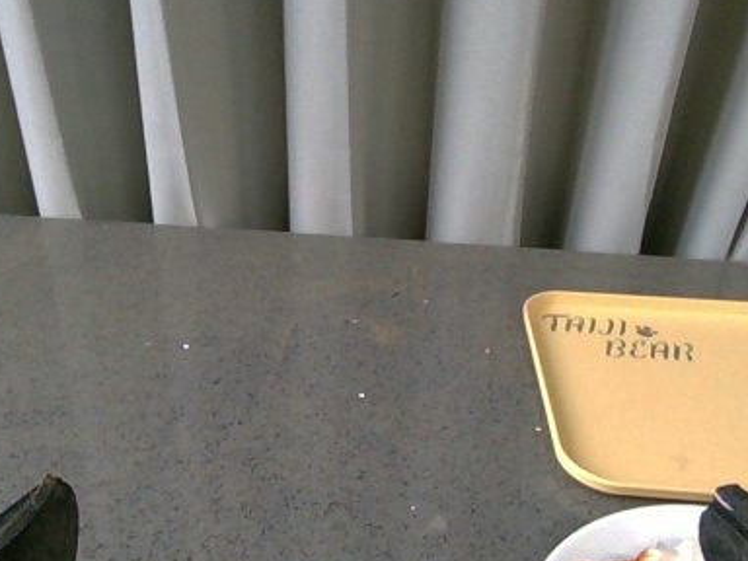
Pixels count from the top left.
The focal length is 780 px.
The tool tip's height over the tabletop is 0.23 meters.
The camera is 0.31 meters above the tabletop.
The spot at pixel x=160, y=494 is 0.00 meters above the tabletop.
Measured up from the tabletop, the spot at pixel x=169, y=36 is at 0.19 meters.
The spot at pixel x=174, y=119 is 0.12 meters above the tabletop.
